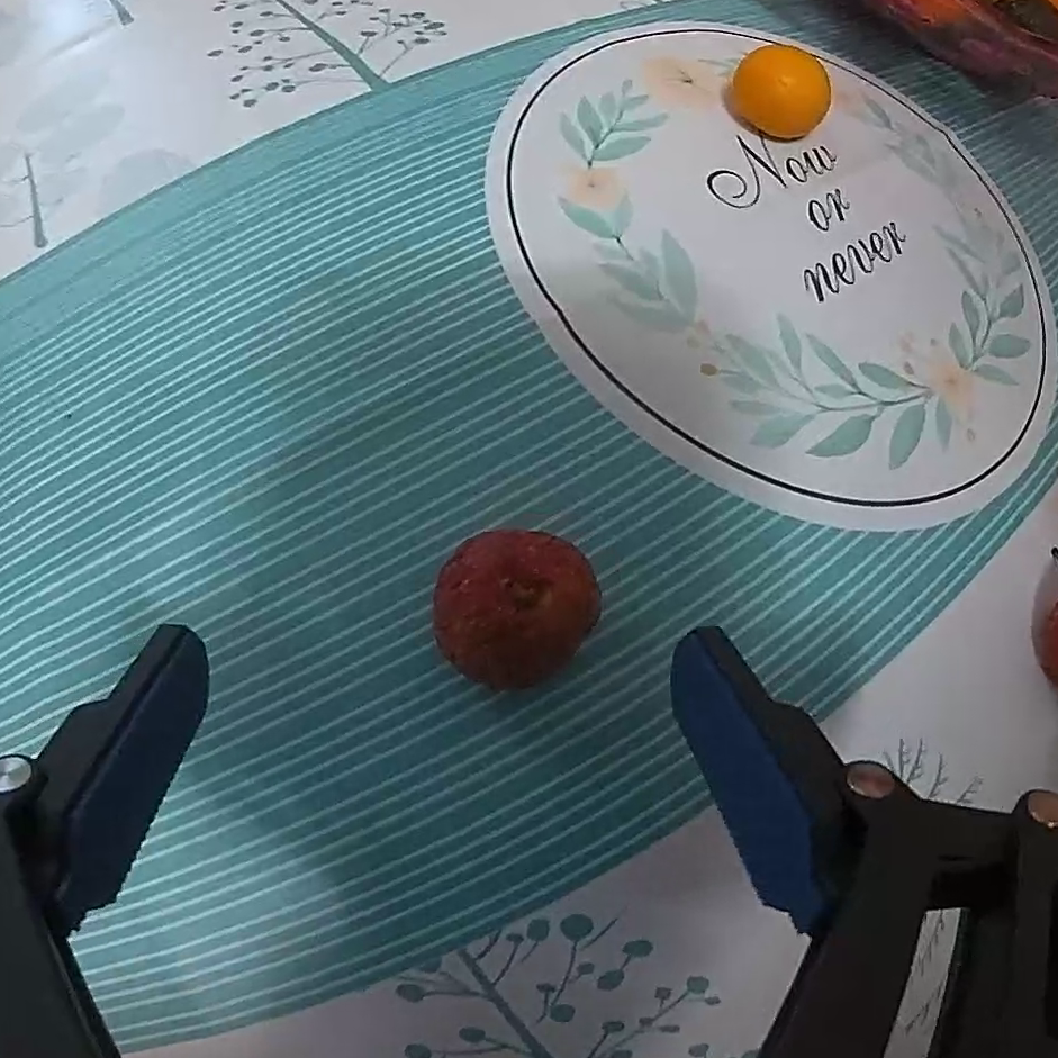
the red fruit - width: 3.1 cm.
